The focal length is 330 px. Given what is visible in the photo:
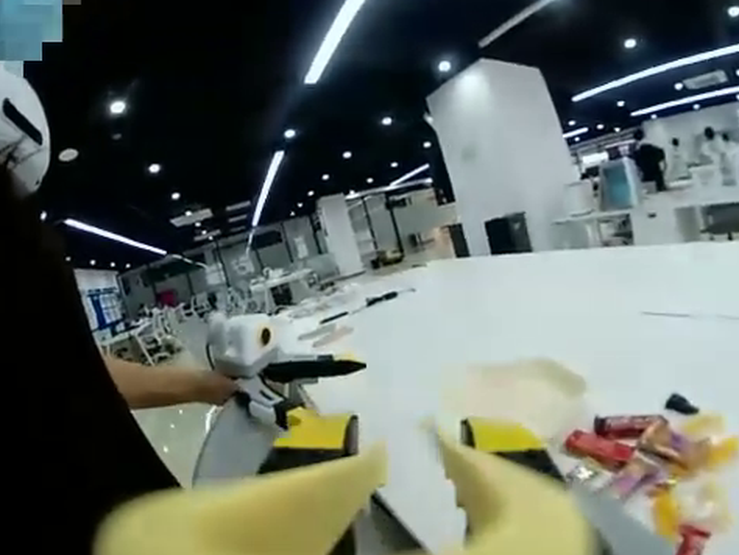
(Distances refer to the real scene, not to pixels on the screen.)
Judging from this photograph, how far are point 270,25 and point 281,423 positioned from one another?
106.04 inches

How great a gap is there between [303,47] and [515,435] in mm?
3053

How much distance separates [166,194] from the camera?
4096 millimetres

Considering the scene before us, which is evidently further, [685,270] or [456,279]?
[456,279]

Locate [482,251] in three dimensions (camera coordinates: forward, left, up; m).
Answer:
(3.462, -1.243, 0.285)

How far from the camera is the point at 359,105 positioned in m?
3.523

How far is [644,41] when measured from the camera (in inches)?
83.49

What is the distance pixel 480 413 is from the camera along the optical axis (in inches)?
16.14

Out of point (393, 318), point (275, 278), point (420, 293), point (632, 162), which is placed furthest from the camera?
point (275, 278)

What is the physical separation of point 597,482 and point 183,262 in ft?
22.029

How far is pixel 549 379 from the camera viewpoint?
41.2 cm

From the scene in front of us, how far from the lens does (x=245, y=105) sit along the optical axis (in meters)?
2.880

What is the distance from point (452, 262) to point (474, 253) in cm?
183.8

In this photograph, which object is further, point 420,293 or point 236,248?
point 236,248

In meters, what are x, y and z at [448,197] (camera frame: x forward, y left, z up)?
(3.831, -0.947, 0.983)

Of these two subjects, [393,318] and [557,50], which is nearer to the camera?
[393,318]

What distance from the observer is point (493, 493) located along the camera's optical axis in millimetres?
63

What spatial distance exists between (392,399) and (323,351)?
0.411 m

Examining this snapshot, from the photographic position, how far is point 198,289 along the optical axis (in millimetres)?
5741

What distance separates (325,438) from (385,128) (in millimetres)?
4751

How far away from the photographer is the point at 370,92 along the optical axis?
3298 mm

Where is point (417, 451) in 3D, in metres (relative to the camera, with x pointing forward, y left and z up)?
(0.381, -0.056, -0.227)

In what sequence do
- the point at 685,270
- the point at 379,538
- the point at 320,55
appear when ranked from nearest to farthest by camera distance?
the point at 379,538 → the point at 685,270 → the point at 320,55
